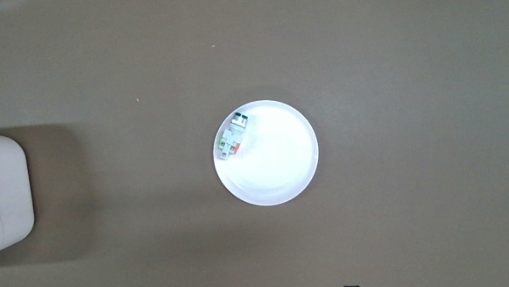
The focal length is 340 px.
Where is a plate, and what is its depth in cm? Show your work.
Location: (272, 168)
Opposite edges: (213, 152), (318, 152)
Span in pixels = 318 − 213 = 105 px
Physical span ≈ 18.5 cm
Depth = focal length × physical span ÷ span in pixels = 340 × 18.5 ÷ 105 = 59.9 cm
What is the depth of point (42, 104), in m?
0.617
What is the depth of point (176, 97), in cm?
61.0
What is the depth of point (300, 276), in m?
0.628
